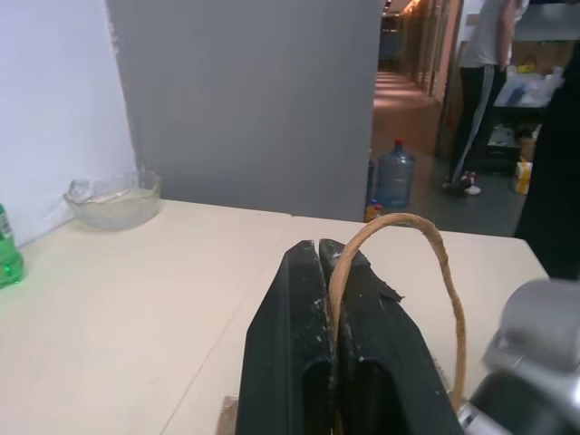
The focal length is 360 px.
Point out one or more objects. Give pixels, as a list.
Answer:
- cord (401, 219)

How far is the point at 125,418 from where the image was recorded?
1.016 feet

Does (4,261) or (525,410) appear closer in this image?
(525,410)

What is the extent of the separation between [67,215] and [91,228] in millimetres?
68

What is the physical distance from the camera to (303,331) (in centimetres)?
6.1

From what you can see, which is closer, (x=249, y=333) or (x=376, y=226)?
(x=249, y=333)

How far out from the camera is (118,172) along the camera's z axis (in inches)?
29.98

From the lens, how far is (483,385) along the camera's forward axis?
19.8cm

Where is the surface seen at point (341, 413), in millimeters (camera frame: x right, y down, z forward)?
(9, 34, 62)

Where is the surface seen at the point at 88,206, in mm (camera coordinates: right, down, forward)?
(-338, -25, 591)

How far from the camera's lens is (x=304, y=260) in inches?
3.09

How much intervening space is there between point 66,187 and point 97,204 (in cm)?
10.8

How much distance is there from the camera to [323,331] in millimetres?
61

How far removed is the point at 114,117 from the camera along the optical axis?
0.735 meters

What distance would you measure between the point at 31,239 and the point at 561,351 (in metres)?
0.708

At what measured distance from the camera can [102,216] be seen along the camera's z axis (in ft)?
1.980

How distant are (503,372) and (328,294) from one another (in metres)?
0.177

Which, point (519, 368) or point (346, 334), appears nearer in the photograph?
point (346, 334)
